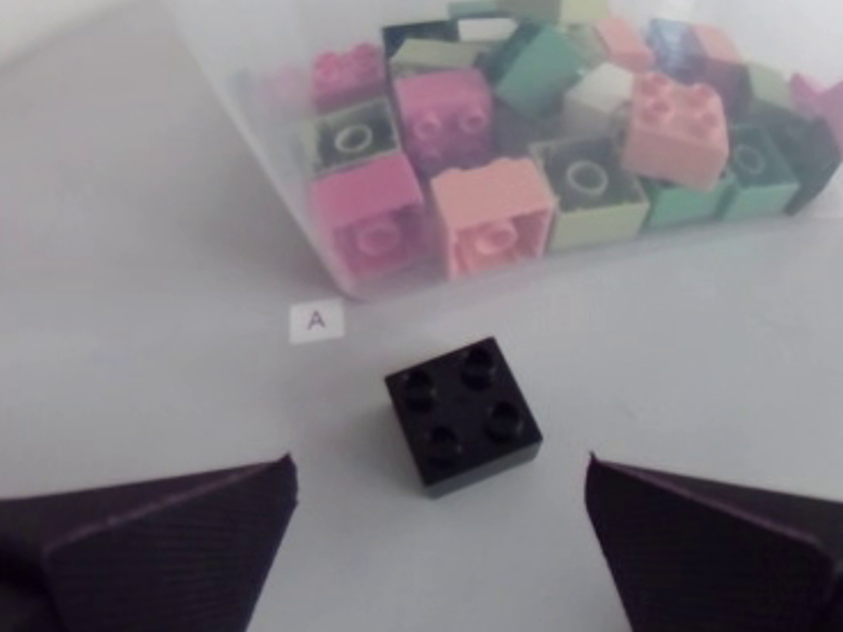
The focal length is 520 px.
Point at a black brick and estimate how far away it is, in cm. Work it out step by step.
Location: (466, 424)
Opposite edges: (440, 356), (487, 473)
Apparent size = sqrt((487 - 440)^2 + (473 - 356)^2) = 126 px
Actual size: about 3.2 cm
Depth = focal length * actual size / apparent size = 520 * 3.2 / 126 = 13.2 cm
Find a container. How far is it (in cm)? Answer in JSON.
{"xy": [280, 101], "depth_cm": 9.1}
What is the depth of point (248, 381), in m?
0.16
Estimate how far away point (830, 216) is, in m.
0.17
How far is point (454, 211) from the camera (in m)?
0.14
